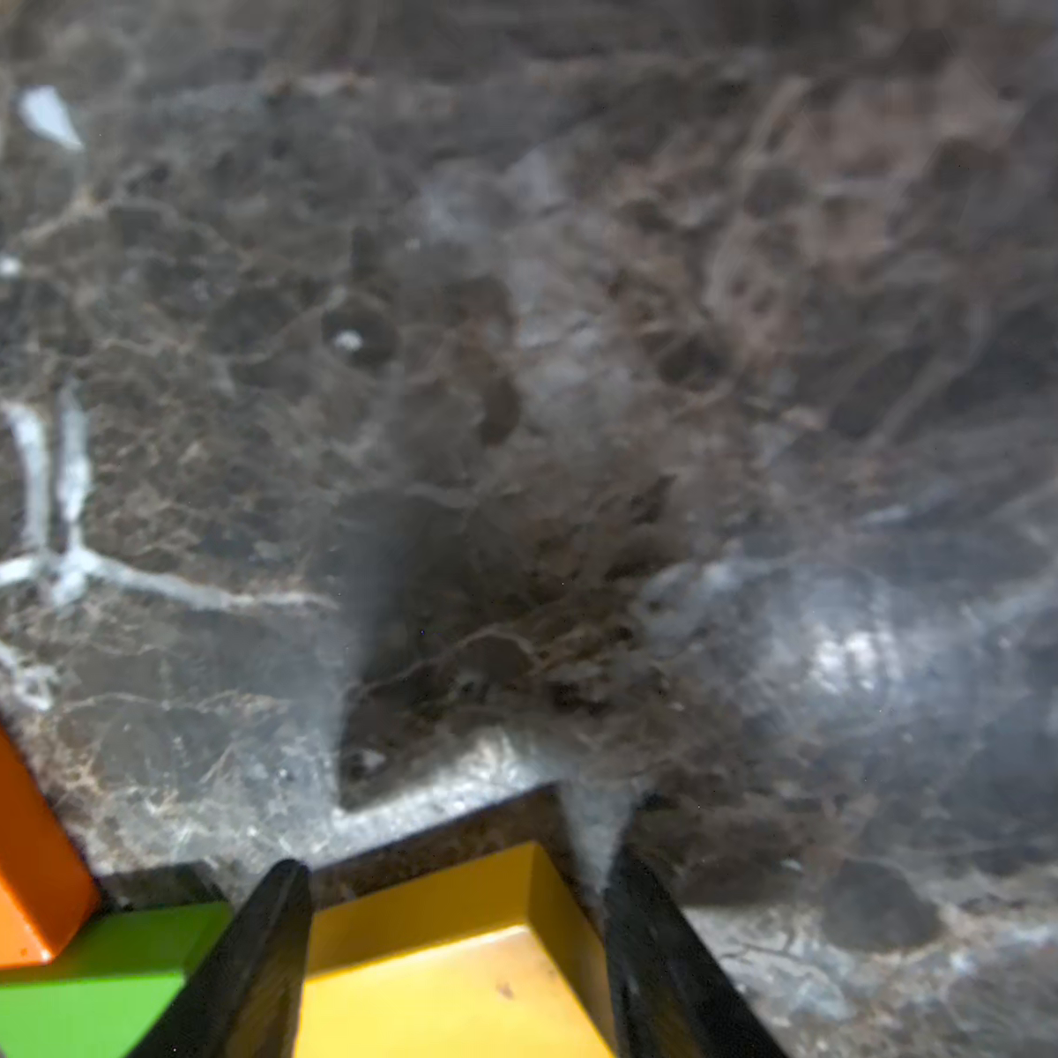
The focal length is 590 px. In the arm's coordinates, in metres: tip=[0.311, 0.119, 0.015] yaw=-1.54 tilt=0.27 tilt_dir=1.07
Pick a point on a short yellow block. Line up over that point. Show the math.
Short yellow block: at (440, 971)
Spot straight below the gripper: (457, 877)
Error right in the picture ≈ 0.000 m
Error up in the picture ≈ -0.008 m
Picture right, in the arm's axes = (cos(yaw), sin(yaw)) = (cos(-1.54), sin(-1.54)) = (0.031, -1.000)
Picture up, in the arm's axes = (-sin(yaw), cos(yaw)) = (1.000, 0.031)
Move = error right · picture right + error up · picture up = 0.000 · (0.031, -1.000) + (-0.008) · (1.000, 0.031) = (-0.008, 0.000) m
Target = tip + move = (0.311, 0.119) + (-0.008, 0.000) = (0.303, 0.119) m
Length of the move = √((-0.008)² + 0.000²) = 0.008 m
Already lined up (within 0.02 m)? 0.008 < 0.02, so yes
